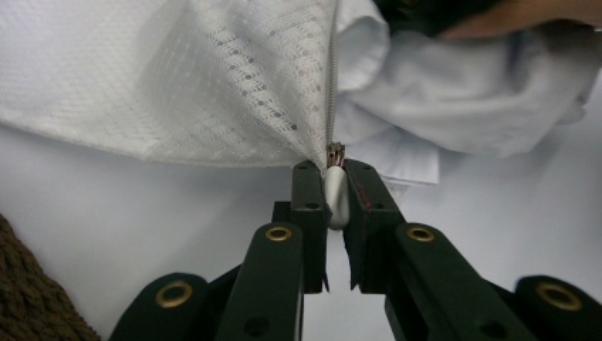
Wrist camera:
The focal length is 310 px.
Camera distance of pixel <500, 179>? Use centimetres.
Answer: 21.4
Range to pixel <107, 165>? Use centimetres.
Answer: 18.5
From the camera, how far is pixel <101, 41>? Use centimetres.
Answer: 20.8
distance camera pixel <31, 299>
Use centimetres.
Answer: 12.6
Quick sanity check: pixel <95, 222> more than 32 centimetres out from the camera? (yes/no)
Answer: No.
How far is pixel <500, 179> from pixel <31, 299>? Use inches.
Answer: 10.6
